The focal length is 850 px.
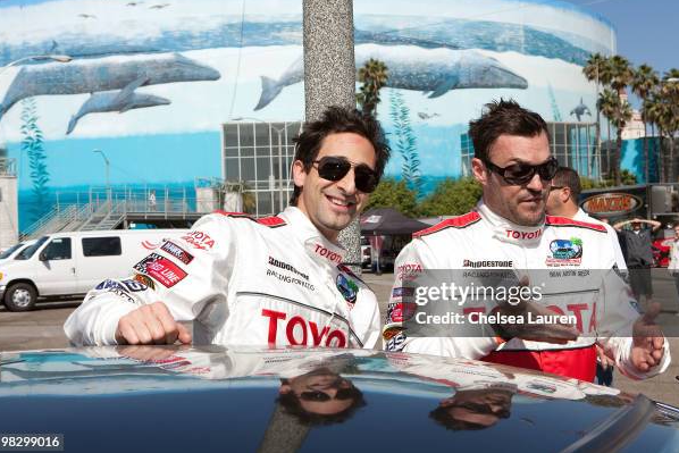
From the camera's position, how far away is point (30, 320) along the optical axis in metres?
18.0

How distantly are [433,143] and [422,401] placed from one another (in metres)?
76.7

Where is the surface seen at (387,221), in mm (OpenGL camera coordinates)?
(2025, 191, -35844)

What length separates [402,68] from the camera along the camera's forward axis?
77303 mm

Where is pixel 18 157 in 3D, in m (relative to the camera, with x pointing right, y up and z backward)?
(-28.63, 6.18, -76.25)

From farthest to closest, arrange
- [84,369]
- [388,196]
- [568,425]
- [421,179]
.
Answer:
[421,179]
[388,196]
[84,369]
[568,425]

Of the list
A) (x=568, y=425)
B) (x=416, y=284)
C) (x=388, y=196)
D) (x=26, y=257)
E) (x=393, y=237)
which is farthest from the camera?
(x=388, y=196)

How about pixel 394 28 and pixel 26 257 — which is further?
pixel 394 28

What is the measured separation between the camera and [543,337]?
273 cm

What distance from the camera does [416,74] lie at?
77303 mm

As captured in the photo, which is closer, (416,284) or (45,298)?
(416,284)

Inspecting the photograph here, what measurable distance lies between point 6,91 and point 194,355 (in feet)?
270

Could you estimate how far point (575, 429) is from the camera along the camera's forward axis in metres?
1.35

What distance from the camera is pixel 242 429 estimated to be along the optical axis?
3.98 feet

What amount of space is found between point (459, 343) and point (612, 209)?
9.18 meters

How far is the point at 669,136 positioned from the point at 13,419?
242 ft

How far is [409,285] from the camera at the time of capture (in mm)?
2838

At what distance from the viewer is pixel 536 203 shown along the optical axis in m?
2.96

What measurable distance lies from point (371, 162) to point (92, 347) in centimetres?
128

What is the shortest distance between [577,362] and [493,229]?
53 centimetres

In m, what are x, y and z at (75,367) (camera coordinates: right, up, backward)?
(-0.51, -0.27, -1.66)

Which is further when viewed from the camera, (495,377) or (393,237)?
(393,237)

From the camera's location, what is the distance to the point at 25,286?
20735 millimetres
